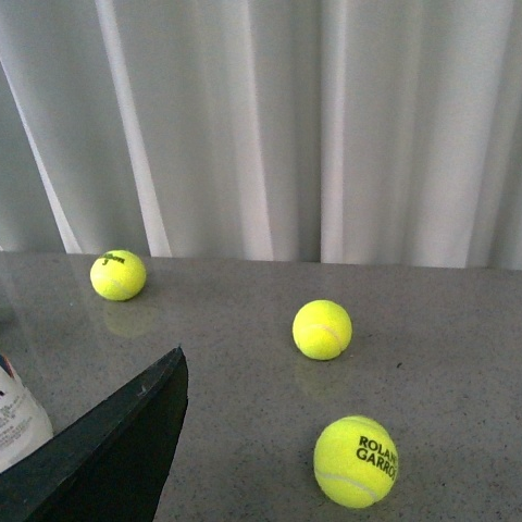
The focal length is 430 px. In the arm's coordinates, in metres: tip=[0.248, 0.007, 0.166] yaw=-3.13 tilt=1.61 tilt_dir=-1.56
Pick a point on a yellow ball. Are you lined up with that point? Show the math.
Yellow ball: pixel (355, 456)
Where the gripper would land if lowered vertically: below the image
Offset right in the image ≈ 0.008 m
Offset up in the image ≈ 0.136 m
Image right, in the arm's axes = (cos(yaw), sin(yaw)) = (cos(-3.13), sin(-3.13)) = (-1.000, -0.012)
Image up, in the arm's axes = (-sin(yaw), cos(yaw)) = (0.012, -1.000)
Move = offset right · image right + offset up · image up = 0.008 · (-1.000, -0.012) + 0.136 · (0.012, -1.000) = (-0.006, -0.136) m
New position = tip + move = (0.248, 0.007) + (-0.006, -0.136) = (0.242, -0.129) m
Length of the move = √((-0.006)² + (-0.136)²) = 0.136 m
Lined up (within 0.02 m)? 0.136 ≥ 0.02, so no
